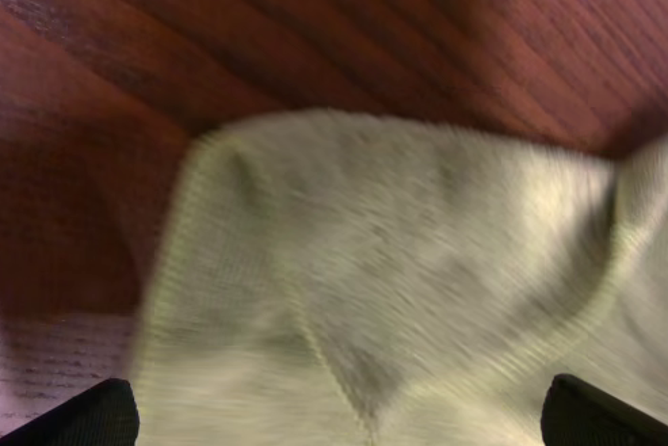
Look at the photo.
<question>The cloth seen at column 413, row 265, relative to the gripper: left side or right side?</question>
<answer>right</answer>
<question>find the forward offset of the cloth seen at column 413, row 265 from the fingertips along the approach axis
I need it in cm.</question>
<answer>6.5 cm</answer>
